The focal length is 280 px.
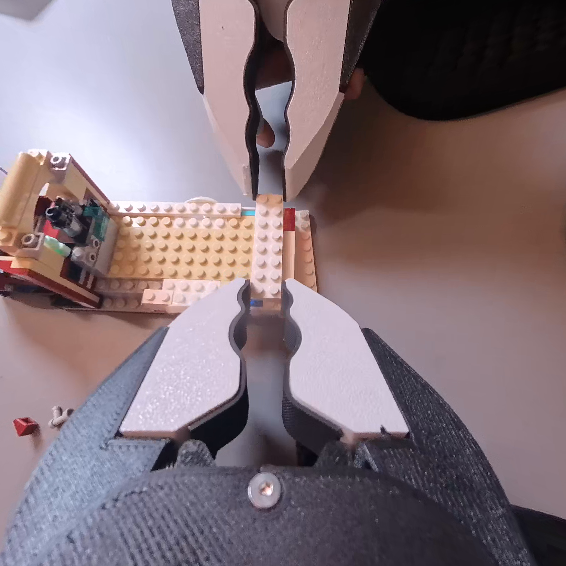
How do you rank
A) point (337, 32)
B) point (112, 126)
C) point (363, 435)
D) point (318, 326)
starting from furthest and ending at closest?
point (112, 126), point (337, 32), point (318, 326), point (363, 435)

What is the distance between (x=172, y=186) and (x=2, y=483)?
0.644 feet

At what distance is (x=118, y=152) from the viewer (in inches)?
8.19

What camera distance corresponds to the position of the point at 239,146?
149 millimetres

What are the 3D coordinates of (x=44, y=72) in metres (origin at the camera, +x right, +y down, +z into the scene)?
(-0.204, -0.179, 0.238)

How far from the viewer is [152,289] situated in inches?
6.07

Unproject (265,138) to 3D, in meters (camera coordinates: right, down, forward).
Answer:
(-0.012, -0.096, 0.193)

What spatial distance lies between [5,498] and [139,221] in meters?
0.160

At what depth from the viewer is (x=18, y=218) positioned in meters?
0.108

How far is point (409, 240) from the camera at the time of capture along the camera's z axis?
0.610 feet

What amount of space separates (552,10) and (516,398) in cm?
28.9

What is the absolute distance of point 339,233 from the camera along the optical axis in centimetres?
18.6

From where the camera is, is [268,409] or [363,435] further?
[268,409]

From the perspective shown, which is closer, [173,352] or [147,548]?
[147,548]

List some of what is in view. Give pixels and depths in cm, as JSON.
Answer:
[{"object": "grey table", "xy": [79, 96], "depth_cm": 22.9}, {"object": "tan-decked brick truck", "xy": [165, 249], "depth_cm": 16.0}, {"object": "long white studded plate", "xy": [269, 246], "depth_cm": 15.3}]

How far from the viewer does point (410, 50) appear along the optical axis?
222mm

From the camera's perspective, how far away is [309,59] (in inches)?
5.27

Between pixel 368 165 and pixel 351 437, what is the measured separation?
19.3 centimetres
